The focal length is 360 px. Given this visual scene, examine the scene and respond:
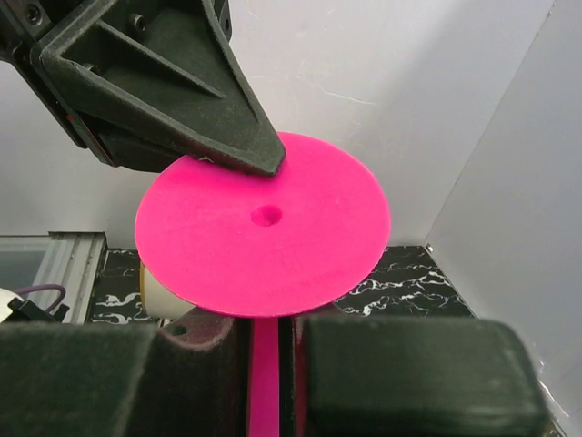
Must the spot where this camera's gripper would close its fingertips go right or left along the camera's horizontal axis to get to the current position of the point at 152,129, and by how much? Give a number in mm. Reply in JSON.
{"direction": "left", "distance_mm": 39}

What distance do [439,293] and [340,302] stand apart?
0.233m

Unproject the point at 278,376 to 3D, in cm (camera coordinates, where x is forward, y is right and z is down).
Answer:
(9.3, -0.3, 4.0)

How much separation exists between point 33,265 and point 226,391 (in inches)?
27.88

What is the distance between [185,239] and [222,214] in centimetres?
1.4

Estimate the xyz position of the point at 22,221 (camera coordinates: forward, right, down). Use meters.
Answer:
(0.636, -0.485, 0.000)

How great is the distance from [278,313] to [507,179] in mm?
741

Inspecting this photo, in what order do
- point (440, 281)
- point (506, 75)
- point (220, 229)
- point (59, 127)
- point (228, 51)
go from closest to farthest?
1. point (220, 229)
2. point (228, 51)
3. point (59, 127)
4. point (506, 75)
5. point (440, 281)

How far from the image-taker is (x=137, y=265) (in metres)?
0.653

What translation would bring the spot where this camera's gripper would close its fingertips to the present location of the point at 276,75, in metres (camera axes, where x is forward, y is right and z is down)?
(0.422, -0.016, -0.252)

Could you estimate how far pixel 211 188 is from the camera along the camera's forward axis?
11.4 centimetres

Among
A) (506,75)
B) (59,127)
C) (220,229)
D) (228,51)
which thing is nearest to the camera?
(220,229)

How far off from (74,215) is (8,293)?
0.305 metres

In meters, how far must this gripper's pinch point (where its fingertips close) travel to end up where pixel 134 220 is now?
0.611

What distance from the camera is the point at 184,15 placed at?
142mm

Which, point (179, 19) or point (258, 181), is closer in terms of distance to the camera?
point (258, 181)

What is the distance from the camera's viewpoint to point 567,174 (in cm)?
58.4

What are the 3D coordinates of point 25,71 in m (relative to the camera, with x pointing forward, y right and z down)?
(0.120, -0.090, -0.051)

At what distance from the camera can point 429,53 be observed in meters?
0.603

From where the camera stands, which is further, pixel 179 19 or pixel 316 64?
pixel 316 64

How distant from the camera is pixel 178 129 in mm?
116

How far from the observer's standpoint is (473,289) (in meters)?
0.760

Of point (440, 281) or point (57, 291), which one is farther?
point (440, 281)

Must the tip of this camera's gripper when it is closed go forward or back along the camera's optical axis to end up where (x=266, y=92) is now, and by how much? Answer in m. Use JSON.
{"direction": "forward", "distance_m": 0.435}

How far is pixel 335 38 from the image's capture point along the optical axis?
555 mm

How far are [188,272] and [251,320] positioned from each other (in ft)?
0.066

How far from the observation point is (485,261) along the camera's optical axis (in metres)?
0.734
